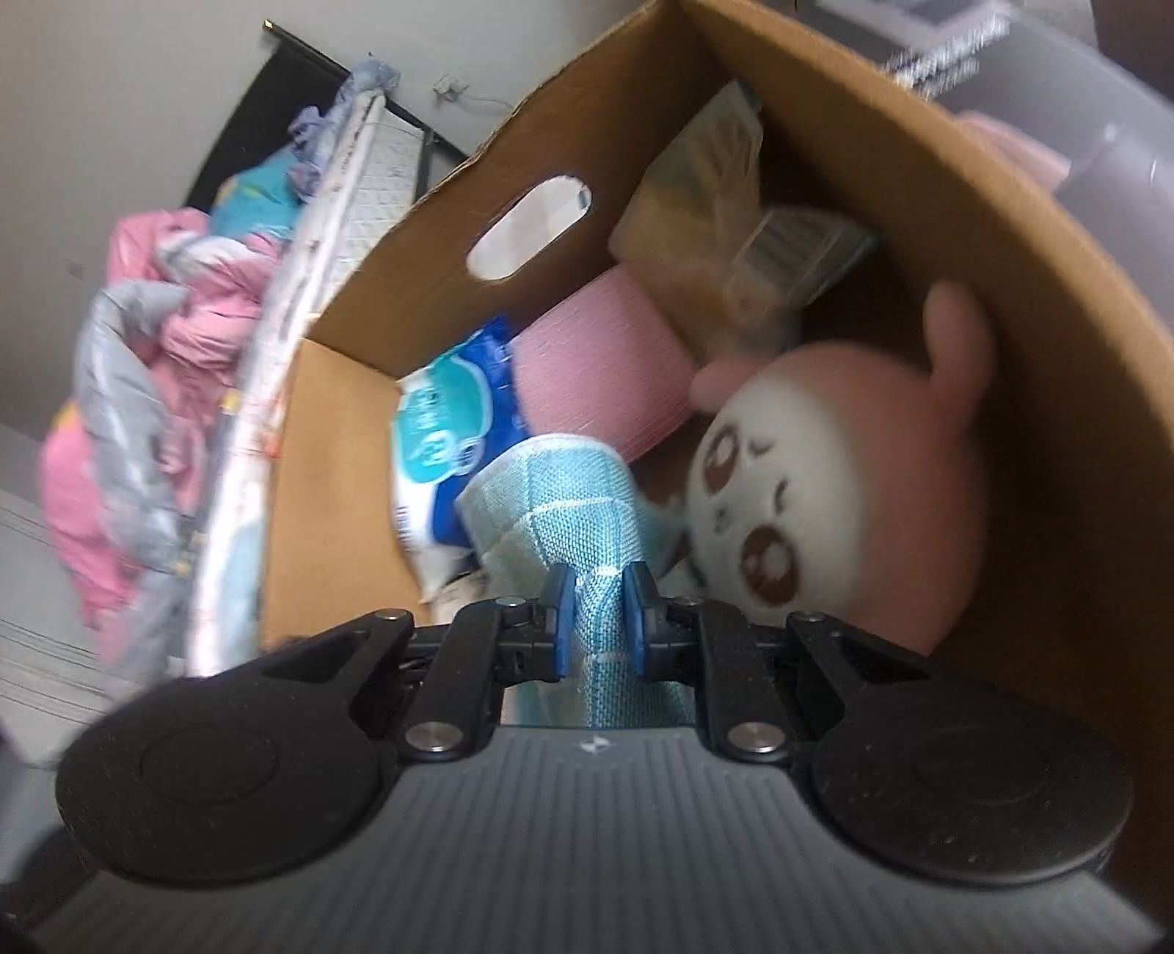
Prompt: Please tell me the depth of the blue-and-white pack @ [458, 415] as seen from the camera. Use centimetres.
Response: 26.7 cm

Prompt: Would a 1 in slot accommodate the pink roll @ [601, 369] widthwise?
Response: Nope

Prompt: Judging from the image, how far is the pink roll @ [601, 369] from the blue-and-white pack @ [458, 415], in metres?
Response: 0.082 m

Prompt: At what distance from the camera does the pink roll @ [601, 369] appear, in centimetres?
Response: 22.9 cm

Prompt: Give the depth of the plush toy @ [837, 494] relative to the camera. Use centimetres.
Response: 10.5 cm

